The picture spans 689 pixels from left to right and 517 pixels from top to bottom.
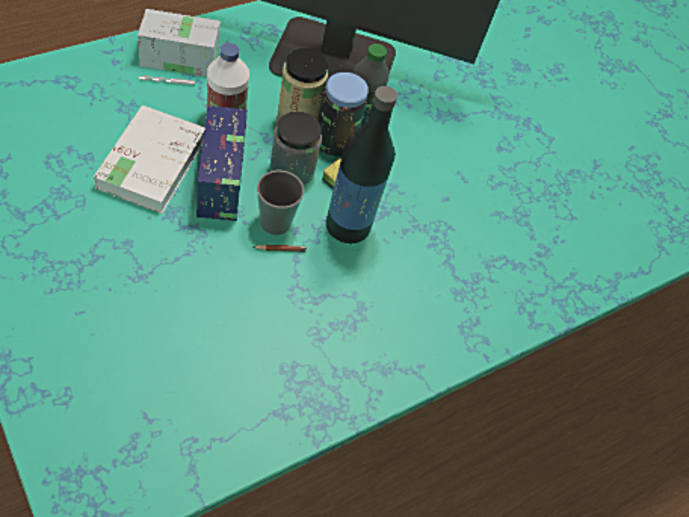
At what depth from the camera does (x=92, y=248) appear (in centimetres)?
118.1

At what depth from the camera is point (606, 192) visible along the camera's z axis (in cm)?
141.8

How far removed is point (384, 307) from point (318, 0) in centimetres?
57.1

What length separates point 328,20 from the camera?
1.412 metres

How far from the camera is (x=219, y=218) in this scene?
4.087 feet

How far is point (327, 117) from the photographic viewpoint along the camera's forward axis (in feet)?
4.226

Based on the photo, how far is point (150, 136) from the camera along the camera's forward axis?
1.279 meters

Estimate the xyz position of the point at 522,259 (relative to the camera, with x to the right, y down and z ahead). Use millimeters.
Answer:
(294, 1, 1306)

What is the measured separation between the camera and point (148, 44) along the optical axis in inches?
53.45

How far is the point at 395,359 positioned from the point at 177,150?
0.491 meters

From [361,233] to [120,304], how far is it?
15.38 inches

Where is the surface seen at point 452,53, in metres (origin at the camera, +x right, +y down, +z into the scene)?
(0.193, -0.366, 1.405)

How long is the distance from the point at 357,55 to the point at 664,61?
0.656m

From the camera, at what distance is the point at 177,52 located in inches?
53.87
